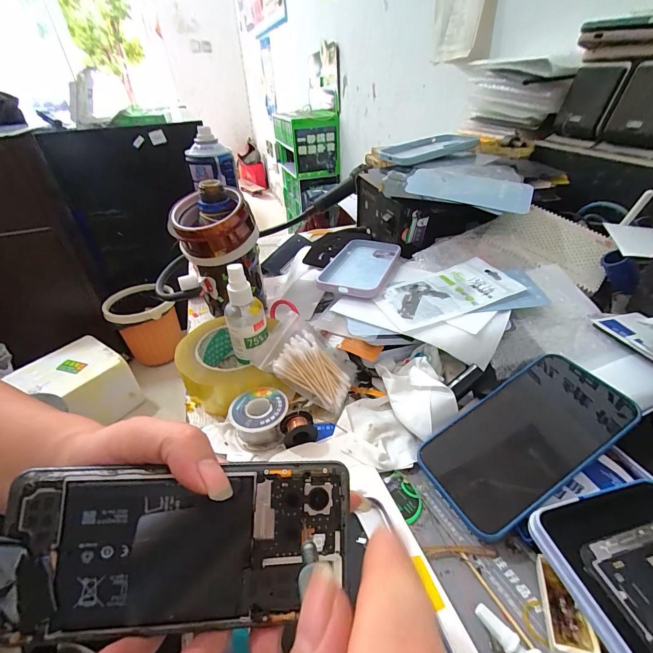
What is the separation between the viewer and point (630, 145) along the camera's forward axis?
1.536 ft

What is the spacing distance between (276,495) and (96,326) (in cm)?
146.6

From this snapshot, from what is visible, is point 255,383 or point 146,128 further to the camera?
point 146,128

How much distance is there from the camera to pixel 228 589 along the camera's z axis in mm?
165

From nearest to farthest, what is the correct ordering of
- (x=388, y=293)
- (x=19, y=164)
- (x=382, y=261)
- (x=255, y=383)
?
(x=255, y=383), (x=388, y=293), (x=382, y=261), (x=19, y=164)

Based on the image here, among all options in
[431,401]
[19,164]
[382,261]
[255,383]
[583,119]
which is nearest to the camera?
[431,401]

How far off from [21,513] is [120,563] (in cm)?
5.2

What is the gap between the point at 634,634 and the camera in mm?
177

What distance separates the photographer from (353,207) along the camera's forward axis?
97.6 cm

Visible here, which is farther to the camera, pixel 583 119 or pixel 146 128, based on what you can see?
pixel 146 128

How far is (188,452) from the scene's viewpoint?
162 millimetres

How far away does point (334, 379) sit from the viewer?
1.149 feet

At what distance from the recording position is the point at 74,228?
1335 mm

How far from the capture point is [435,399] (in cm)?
30.0

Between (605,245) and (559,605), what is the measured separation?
394mm

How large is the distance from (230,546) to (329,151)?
5.467 ft

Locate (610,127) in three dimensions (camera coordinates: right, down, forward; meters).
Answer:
(0.407, -0.286, 0.486)

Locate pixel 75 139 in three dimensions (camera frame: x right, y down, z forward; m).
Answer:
(-0.903, -0.674, 1.218)

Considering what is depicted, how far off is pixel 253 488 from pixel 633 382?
326 millimetres

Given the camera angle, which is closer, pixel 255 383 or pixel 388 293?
pixel 255 383

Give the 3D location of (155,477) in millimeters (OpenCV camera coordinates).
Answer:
(-86, 75, 169)

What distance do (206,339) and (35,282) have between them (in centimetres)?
130.8

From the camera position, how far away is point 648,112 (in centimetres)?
43.6
